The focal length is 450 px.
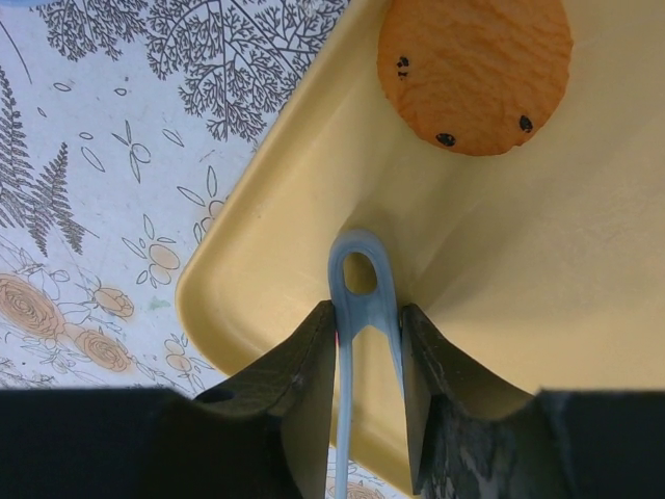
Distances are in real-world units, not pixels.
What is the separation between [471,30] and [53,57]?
0.12 m

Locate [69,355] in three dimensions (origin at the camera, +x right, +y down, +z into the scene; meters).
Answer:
(-0.133, 0.053, 0.238)

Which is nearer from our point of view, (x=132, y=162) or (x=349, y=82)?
(x=349, y=82)

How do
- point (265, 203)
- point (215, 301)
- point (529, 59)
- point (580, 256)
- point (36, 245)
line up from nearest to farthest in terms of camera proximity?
1. point (529, 59)
2. point (580, 256)
3. point (265, 203)
4. point (215, 301)
5. point (36, 245)

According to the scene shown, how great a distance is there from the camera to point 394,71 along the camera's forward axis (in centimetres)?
10.5

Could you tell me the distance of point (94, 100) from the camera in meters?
0.15

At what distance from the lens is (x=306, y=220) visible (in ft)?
0.47

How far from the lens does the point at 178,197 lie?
0.16 m

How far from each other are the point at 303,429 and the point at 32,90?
0.15m

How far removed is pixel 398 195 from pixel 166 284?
0.11 m

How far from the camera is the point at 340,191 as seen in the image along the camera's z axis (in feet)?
0.43

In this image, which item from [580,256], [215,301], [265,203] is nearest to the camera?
[580,256]

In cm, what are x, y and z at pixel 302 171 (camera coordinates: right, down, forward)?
(-0.8, -2.3, 13.2)

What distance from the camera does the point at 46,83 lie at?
14.9 centimetres

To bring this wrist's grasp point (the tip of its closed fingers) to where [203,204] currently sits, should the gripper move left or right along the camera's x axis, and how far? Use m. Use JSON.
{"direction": "left", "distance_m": 0.056}

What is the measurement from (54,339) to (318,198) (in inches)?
6.93

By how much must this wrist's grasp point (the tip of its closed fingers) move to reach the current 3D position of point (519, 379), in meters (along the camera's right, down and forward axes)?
(0.053, 0.025, 0.002)

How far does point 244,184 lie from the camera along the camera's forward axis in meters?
0.14

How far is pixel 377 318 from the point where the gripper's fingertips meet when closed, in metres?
0.004

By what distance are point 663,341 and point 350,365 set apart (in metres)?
0.10

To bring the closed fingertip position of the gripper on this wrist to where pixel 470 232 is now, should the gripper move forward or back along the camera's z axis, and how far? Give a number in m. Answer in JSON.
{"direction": "back", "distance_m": 0.023}

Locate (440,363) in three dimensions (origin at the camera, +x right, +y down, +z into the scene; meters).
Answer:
(0.022, 0.023, 0.088)

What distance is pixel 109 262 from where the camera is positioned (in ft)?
0.61

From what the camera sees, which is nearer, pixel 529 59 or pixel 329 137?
pixel 529 59

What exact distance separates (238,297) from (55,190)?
7.8 centimetres

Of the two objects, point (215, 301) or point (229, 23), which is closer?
point (229, 23)

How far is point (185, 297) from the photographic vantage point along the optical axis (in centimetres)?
16.8
